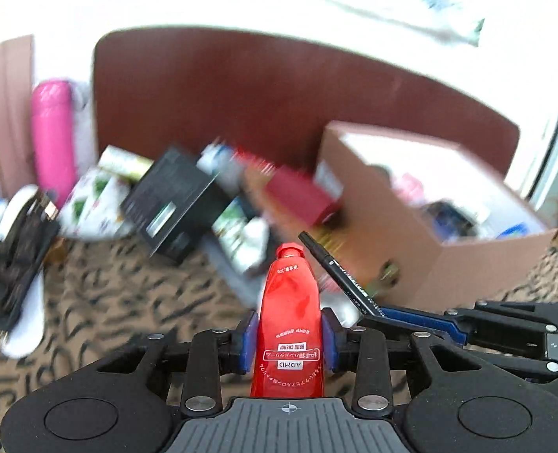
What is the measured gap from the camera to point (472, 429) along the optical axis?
0.129 feet

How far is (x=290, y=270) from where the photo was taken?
15.7 centimetres

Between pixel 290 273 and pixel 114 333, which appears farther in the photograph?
pixel 114 333

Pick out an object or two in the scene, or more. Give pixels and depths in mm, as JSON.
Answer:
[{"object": "cardboard box", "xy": [412, 232], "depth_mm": 245}, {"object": "red hand cream tube", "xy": [289, 327], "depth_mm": 130}, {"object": "patterned desktop", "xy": [118, 295], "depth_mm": 252}]

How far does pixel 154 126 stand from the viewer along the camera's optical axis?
1.224 feet

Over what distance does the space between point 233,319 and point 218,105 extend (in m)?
0.286

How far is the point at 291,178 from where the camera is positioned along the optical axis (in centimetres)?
31.5

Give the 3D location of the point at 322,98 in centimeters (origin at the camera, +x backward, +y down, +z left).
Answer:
(-40.3, -19.1, -6.4)

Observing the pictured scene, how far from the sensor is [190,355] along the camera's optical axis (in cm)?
8.1

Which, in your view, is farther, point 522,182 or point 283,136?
point 522,182

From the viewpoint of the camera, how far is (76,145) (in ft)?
1.160

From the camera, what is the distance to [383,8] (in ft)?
1.090

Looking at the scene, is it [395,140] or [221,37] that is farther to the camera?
[395,140]

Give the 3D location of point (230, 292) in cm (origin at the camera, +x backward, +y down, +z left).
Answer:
(-27.9, 6.4, 4.8)

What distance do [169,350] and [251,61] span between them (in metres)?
0.377

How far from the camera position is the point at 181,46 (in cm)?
32.0

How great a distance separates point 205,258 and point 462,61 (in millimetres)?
583

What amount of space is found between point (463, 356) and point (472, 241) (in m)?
0.190
